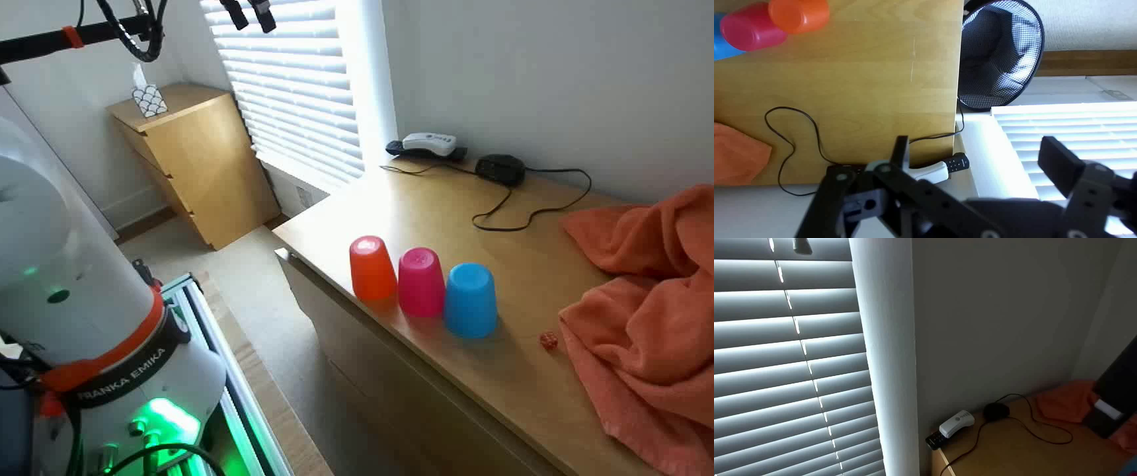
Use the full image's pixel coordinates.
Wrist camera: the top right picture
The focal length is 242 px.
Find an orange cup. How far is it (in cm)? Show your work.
Location: (798, 15)
Edges: (770, 16), (829, 16)
Size in pixels = 829 - 770 = 59 px
Actual size ~ 9.7 cm
Distance = focal length * actual size / size in pixels = 242 * 9.7 / 59 = 39.8 cm
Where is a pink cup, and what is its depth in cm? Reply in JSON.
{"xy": [752, 28], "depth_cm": 37.6}
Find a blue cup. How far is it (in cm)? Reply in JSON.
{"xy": [724, 42], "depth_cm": 40.3}
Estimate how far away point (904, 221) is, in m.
0.098
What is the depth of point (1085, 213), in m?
0.079
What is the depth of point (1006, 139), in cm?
76.4
